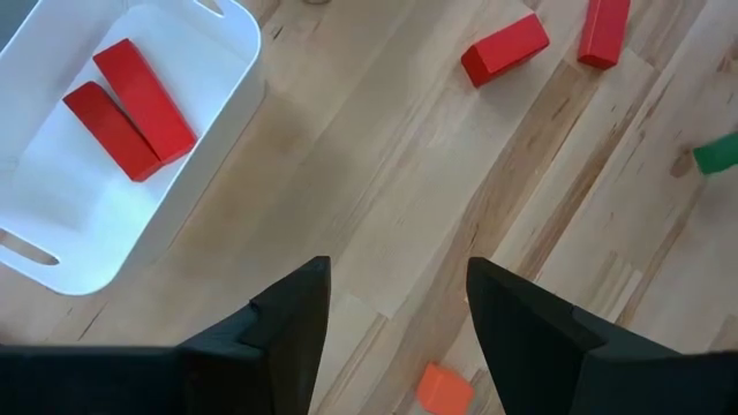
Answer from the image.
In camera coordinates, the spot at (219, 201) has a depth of 29.1 centimetres.
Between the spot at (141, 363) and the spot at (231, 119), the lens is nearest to the spot at (141, 363).
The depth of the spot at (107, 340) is 28.0 centimetres.
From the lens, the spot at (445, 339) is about 31.3 centimetres away.
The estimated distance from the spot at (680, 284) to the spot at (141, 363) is 43.7 centimetres.
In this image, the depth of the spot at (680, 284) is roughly 34.1 centimetres.
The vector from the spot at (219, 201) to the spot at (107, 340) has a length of 13.4 centimetres.
